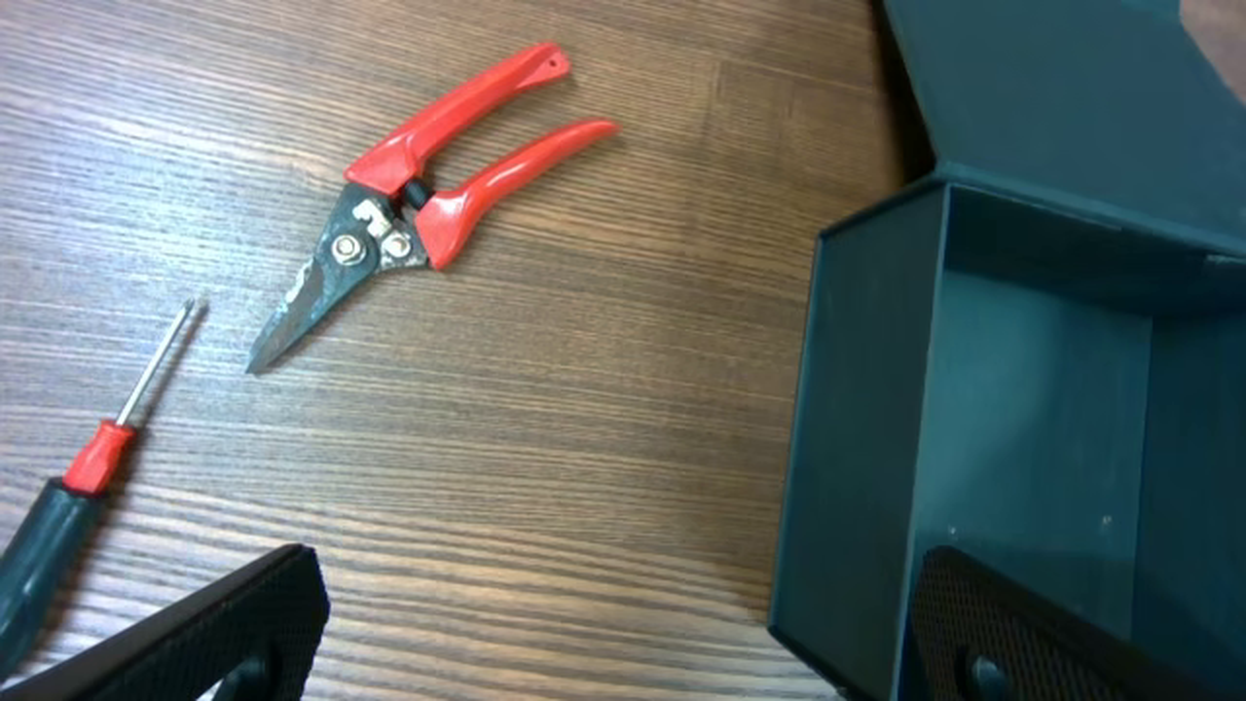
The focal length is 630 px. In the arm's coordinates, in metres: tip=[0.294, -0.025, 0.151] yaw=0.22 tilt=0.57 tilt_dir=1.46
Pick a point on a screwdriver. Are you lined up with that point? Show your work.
Screwdriver: at (41, 553)
Where the gripper would land: (536, 465)
Error right in the image: about -0.164 m
Error up in the image: about -0.027 m
Image right, in the arm's axes = (cos(yaw), sin(yaw)) = (cos(0.22), sin(0.22)) = (0.976, 0.218)
Image up, in the arm's axes = (-sin(yaw), cos(yaw)) = (-0.218, 0.976)
Move = error right * image right + error up * image up = -0.164 * (0.976, 0.218) + (-0.027) * (-0.218, 0.976) = (-0.154, -0.062) m
Target = tip + move = (0.294, -0.025) + (-0.154, -0.062) = (0.140, -0.087) m
Distance to move = sqrt((-0.154)^2 + (-0.062)^2) = 0.166 m
Lined up (within 0.02 m)? 0.166 >= 0.02, so no
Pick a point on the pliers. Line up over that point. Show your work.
Pliers: at (400, 224)
Where the gripper would land: (536, 465)
Error right in the image: about -0.055 m
Error up in the image: about 0.092 m
Image right, in the arm's axes = (cos(yaw), sin(yaw)) = (cos(0.22), sin(0.22)) = (0.976, 0.218)
Image up, in the arm's axes = (-sin(yaw), cos(yaw)) = (-0.218, 0.976)
Move = error right * image right + error up * image up = -0.055 * (0.976, 0.218) + 0.092 * (-0.218, 0.976) = (-0.074, 0.078) m
Target = tip + move = (0.294, -0.025) + (-0.074, 0.078) = (0.220, 0.053) m
Distance to move = sqrt((-0.074)^2 + 0.078^2) = 0.108 m
Lined up to begin with (within 0.02 m)? 0.108 >= 0.02, so no
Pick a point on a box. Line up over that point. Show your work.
Box: at (1019, 431)
Where the gripper would land: (536, 465)
Error right in the image: about 0.233 m
Error up in the image: about 0.014 m
Image right, in the arm's axes = (cos(yaw), sin(yaw)) = (cos(0.22), sin(0.22)) = (0.976, 0.218)
Image up, in the arm's axes = (-sin(yaw), cos(yaw)) = (-0.218, 0.976)
Move = error right * image right + error up * image up = 0.233 * (0.976, 0.218) + 0.014 * (-0.218, 0.976) = (0.224, 0.064) m
Target = tip + move = (0.294, -0.025) + (0.224, 0.064) = (0.518, 0.039) m
Distance to move = sqrt(0.224^2 + 0.064^2) = 0.233 m
Lined up to begin with (within 0.02 m)? 0.233 >= 0.02, so no
